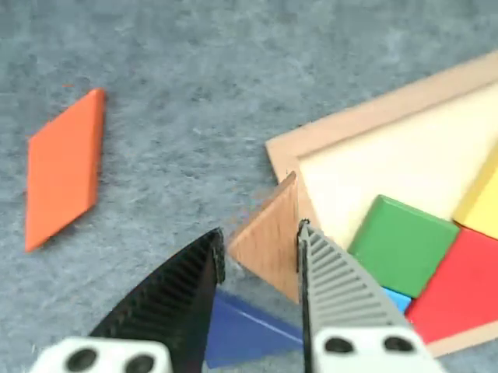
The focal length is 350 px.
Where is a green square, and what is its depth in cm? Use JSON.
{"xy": [400, 244], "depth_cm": 14.3}
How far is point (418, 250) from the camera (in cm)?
14.4
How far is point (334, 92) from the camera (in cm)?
13.9
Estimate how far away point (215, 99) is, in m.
0.141
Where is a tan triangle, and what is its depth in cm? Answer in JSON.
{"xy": [261, 245], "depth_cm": 11.9}
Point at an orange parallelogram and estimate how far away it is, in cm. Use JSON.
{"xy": [64, 148], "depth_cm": 13.7}
